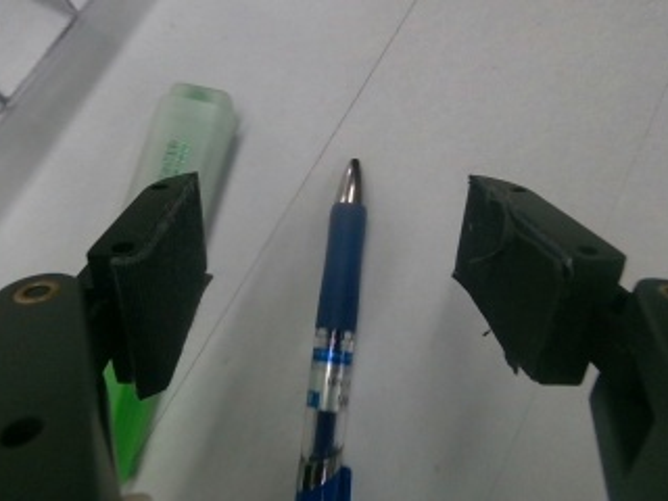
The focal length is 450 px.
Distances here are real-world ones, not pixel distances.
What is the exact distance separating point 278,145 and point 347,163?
0.079 ft

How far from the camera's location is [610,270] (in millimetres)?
77

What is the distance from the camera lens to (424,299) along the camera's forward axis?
0.467 feet

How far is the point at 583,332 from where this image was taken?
0.269 ft

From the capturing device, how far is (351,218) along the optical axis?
13.8 centimetres

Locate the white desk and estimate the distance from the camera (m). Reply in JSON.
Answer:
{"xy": [591, 94], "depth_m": 0.163}

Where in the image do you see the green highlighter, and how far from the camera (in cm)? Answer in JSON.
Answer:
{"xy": [186, 132], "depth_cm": 13.5}

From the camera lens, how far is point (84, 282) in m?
0.078

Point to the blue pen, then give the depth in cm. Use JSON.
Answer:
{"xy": [339, 314], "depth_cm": 13.0}

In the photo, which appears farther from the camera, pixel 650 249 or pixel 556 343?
pixel 650 249

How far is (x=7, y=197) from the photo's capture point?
14.4 cm

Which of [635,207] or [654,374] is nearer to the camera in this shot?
[654,374]

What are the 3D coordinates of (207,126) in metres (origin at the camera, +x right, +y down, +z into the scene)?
(-0.039, -0.038, 0.137)

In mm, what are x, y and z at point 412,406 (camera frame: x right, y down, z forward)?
(23, 46, 135)

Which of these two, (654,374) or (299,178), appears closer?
(654,374)

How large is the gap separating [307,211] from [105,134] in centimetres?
7.5

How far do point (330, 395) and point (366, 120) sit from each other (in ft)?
0.298

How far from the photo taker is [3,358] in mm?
58

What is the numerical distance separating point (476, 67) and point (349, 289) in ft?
0.307

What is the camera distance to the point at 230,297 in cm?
13.9
